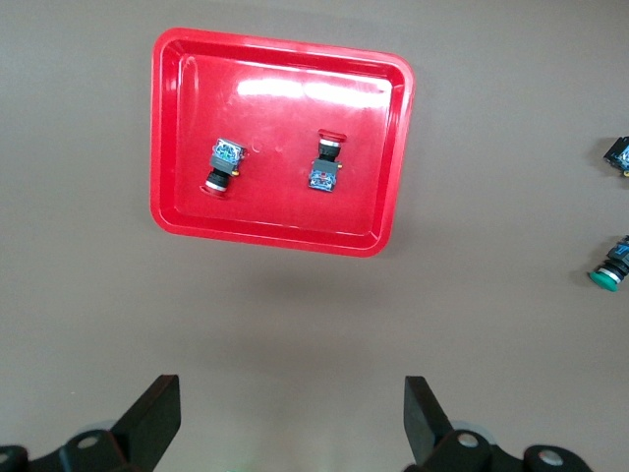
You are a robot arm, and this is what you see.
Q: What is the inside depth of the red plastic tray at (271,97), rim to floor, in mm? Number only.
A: 29
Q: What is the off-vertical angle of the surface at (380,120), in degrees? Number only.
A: 88
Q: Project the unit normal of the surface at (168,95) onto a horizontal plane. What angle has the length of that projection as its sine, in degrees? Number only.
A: 64
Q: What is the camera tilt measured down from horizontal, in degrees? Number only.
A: 77
